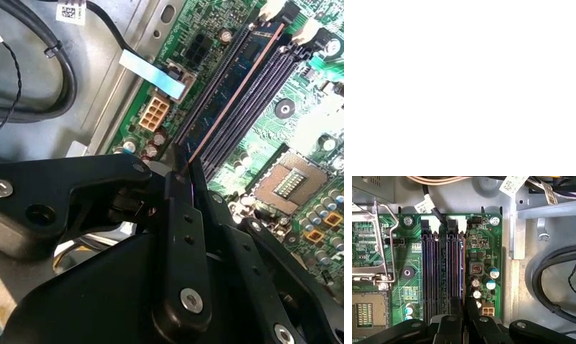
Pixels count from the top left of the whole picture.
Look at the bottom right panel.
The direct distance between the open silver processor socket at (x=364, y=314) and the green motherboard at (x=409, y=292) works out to 1.7 inches.
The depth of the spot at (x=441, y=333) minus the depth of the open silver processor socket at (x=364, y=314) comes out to -3.3 inches.
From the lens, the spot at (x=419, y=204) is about 7.2 inches away.
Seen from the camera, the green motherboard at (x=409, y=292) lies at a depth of 7.4 inches.
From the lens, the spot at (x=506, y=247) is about 7.8 inches away.
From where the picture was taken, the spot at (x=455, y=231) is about 6.5 inches away.
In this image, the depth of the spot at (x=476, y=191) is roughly 7.4 inches.
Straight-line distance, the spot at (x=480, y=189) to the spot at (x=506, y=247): 2.2 inches.
